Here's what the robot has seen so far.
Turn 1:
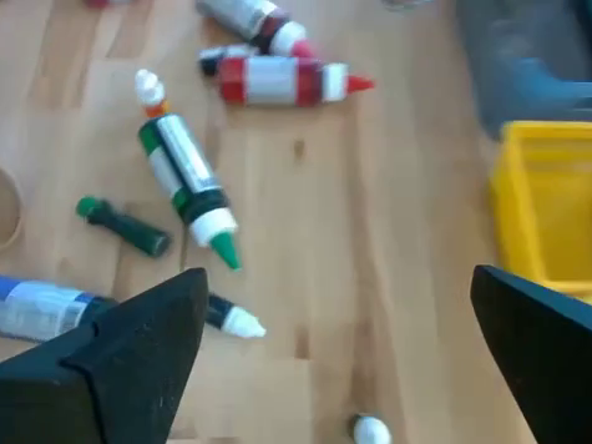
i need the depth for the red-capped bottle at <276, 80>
29.9 cm

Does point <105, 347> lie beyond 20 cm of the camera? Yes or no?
no

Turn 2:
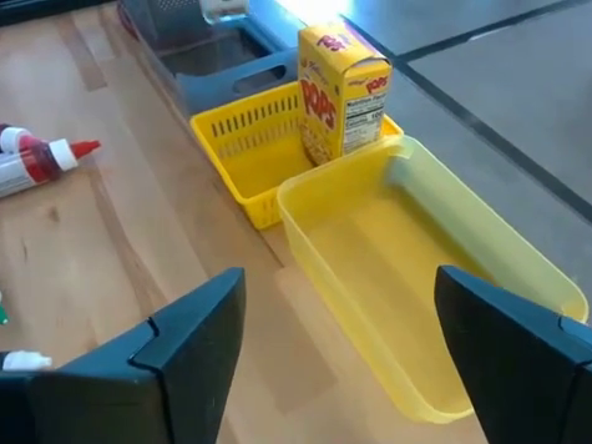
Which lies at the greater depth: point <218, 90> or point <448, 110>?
point <448, 110>

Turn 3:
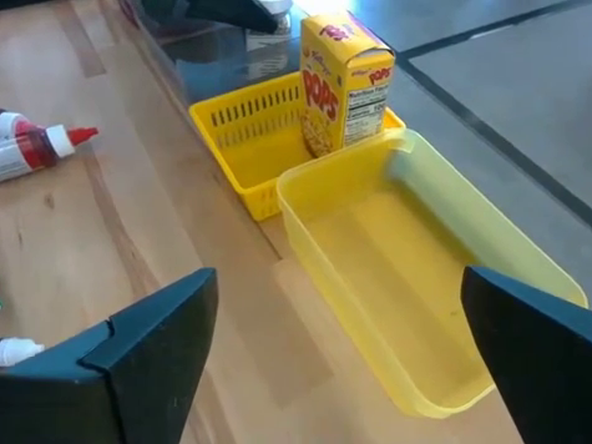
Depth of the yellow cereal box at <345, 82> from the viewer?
27.9 cm

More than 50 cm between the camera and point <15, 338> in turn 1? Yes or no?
no

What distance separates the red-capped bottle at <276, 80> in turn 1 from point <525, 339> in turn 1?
25.9 cm

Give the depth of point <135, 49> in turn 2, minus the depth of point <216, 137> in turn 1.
20.5 cm

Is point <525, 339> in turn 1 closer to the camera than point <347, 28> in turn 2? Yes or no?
yes

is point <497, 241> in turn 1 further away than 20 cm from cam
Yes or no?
yes

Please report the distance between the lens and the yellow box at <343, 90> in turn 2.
28.2 cm

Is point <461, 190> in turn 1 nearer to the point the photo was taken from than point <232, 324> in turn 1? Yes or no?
no

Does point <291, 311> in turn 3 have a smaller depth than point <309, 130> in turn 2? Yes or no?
yes

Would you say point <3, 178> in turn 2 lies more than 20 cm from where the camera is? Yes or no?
yes

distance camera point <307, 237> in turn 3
26.7 cm

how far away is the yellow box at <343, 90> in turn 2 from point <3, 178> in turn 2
30.0 cm

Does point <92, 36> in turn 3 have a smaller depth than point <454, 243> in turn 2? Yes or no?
no

